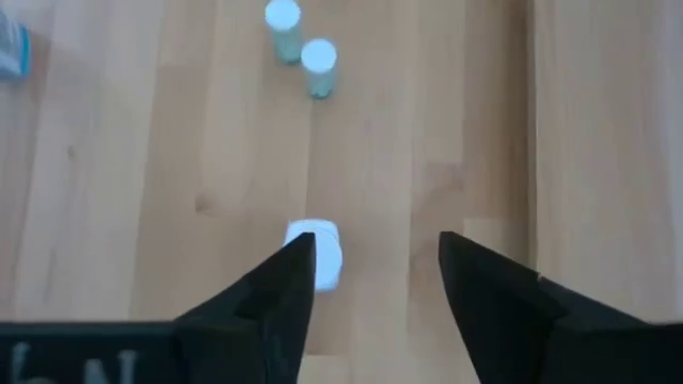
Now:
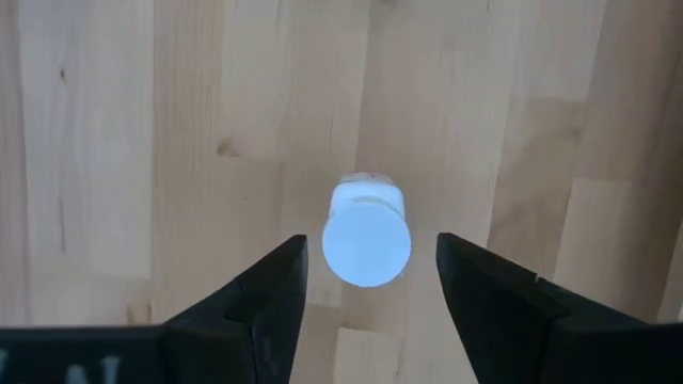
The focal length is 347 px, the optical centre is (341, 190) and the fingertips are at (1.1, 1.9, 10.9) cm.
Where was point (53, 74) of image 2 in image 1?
[63, 152]
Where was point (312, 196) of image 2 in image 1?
[269, 239]
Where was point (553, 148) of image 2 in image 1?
[446, 197]
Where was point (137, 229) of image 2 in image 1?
[118, 275]
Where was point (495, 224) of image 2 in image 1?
[413, 256]
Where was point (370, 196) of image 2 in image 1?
[322, 228]
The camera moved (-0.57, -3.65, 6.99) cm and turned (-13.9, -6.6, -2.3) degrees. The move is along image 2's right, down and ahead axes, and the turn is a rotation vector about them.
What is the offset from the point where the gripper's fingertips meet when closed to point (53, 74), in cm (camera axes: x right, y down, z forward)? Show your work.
Match in image 1: (63, 152)
Lens distortion: small
Without the rotation = (63, 152) rotated by (13.9, 6.6, 2.3) degrees = (113, 59)
Shift in x = 113 − 53 = 60 px
Pixels from centre = 113 − 341 = -228 px
Depth = (focal length × move right − pixels from centre × move ahead) ÷ shift = (347 × (-0.57) − (-228) × 6.99) ÷ 60 = (-197.79 − (-1593.72)) ÷ 60 = 1395.93 ÷ 60 = 23.3 cm
Right of the camera ≈ -19.6 cm
Down from the camera ≈ -7.9 cm
Offset = (right, down, depth) − fingertips = (-19.6, -7.9, 23.3) − (1.1, 1.9, 10.9) = (-20.7, -9.8, 12.4) cm
Between the fingers? no
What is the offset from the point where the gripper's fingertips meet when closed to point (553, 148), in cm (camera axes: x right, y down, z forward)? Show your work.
Match in image 1: (446, 197)
Lens distortion: small
Without the rotation = (446, 197) rotated by (13.9, 6.6, 2.3) degrees = (496, 115)
Shift in x = 496 − 553 = -57 px
Pixels from centre = 496 − 341 = 155 px
Depth = (focal length × move right − pixels from centre × move ahead) ÷ shift = (347 × (-0.57) − 155 × 6.99) ÷ (-57) = (-197.79 − 1083.45) ÷ (-57) = -1281.24 ÷ (-57) = 22.5 cm
Right of the camera ≈ 13.9 cm
Down from the camera ≈ -2.7 cm
Offset = (right, down, depth) − fingertips = (13.9, -2.7, 22.5) − (1.1, 1.9, 10.9) = (12.8, -4.6, 11.6) cm
Between the fingers? no
